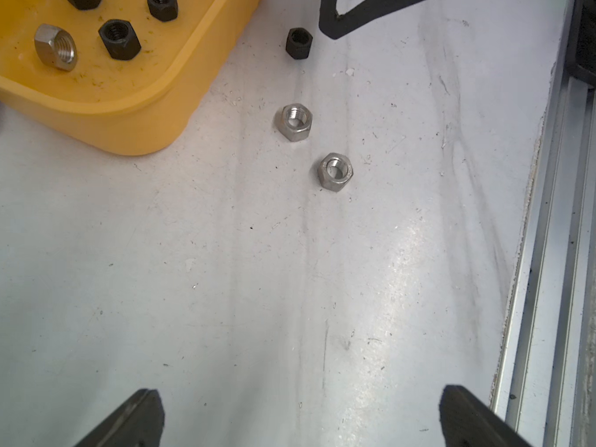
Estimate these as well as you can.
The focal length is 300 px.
Prompt: Compute the distance between the fingertips and the metal rail at x=570, y=285. Answer in mm.
Response: Looks like 273 millimetres.

